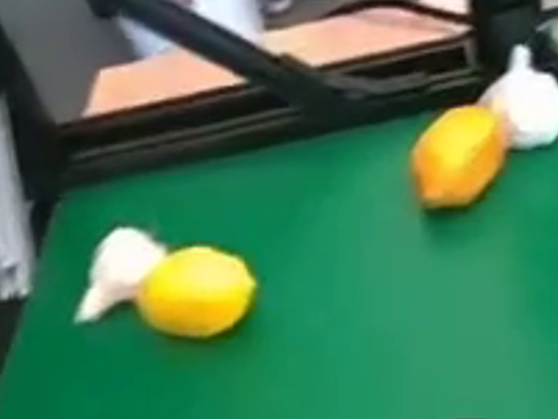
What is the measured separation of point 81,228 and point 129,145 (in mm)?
88

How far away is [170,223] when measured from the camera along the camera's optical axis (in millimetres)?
654

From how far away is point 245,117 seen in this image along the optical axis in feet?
2.33

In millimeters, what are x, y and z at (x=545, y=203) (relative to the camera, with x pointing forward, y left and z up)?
(556, -169, 4)

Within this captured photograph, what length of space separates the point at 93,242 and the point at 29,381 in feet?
0.42

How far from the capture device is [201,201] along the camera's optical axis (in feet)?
2.17

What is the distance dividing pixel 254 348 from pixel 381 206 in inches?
5.40

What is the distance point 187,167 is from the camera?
705 millimetres

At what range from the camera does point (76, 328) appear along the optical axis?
0.59 metres

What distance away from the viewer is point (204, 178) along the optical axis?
684mm

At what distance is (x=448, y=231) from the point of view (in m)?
0.56

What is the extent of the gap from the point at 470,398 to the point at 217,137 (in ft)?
1.06

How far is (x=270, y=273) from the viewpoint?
0.58 metres

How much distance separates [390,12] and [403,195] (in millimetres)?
259

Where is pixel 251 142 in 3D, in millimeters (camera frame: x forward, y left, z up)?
(697, 18, 49)

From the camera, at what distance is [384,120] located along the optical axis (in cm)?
67.8

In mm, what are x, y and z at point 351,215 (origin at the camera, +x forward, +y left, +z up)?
(602, -49, -4)

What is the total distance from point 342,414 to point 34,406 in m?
0.19
